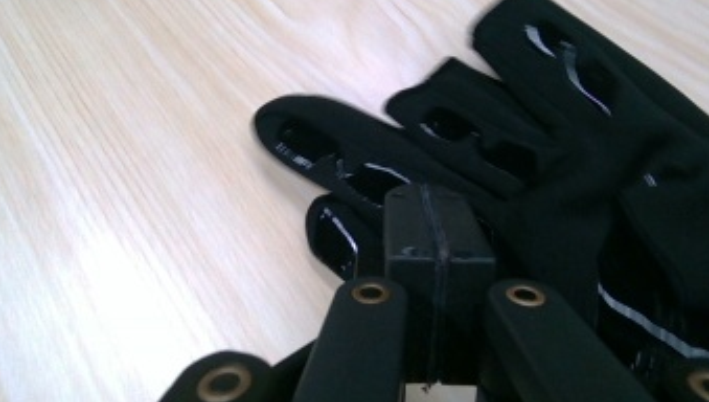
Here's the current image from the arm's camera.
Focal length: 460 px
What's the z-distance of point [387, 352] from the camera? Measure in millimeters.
58 mm.
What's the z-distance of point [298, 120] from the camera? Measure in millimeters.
123 mm.
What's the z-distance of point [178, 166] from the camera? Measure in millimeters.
139 mm.
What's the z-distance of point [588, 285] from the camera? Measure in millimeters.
93 mm.
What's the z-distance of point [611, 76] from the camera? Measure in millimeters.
120 mm.
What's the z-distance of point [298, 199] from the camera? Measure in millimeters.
130 mm.
